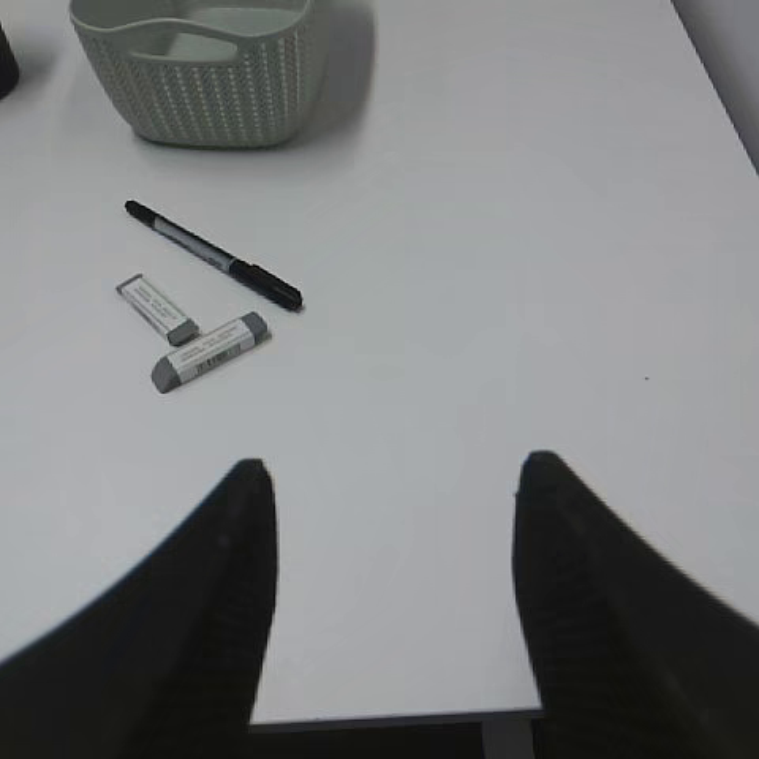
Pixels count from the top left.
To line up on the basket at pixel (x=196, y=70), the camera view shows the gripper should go up.
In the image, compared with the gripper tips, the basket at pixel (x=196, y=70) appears higher.
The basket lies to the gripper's left.
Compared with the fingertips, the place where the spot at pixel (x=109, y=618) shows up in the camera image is lower.
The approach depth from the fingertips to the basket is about 15.6 inches.
